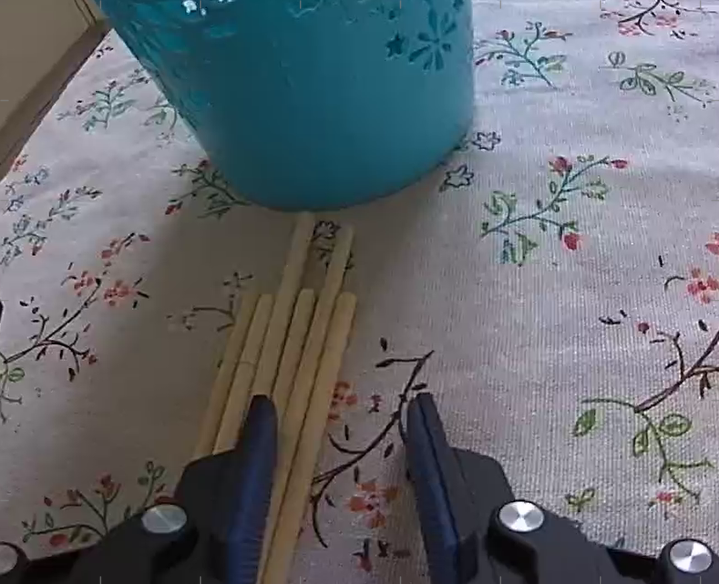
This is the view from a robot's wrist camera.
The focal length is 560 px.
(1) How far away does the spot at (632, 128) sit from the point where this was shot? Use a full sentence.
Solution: From where the picture was taken, the spot at (632, 128) is about 166 mm away.
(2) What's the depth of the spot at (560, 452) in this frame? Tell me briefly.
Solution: The spot at (560, 452) is at a depth of 118 mm.
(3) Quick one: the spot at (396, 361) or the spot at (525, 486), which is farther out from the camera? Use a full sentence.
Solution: Between the spot at (525, 486) and the spot at (396, 361), the object deeper in the scene is the spot at (396, 361).
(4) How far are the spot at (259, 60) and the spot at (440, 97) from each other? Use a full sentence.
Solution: Measured point to point, the spot at (259, 60) and the spot at (440, 97) are 58 mm apart.
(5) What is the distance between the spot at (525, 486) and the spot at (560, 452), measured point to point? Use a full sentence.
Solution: A string stretched from the spot at (525, 486) to the spot at (560, 452) would measure 12 mm.
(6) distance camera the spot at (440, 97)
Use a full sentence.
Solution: The estimated depth of the spot at (440, 97) from the camera is 158 mm.
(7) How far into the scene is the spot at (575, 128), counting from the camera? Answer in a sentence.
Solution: The distance from the camera to the spot at (575, 128) comes out to 172 mm.
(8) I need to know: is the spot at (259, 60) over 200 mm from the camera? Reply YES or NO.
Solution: NO
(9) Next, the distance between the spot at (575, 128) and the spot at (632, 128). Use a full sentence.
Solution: The segment joining the spot at (575, 128) and the spot at (632, 128) has a length of 20 mm.
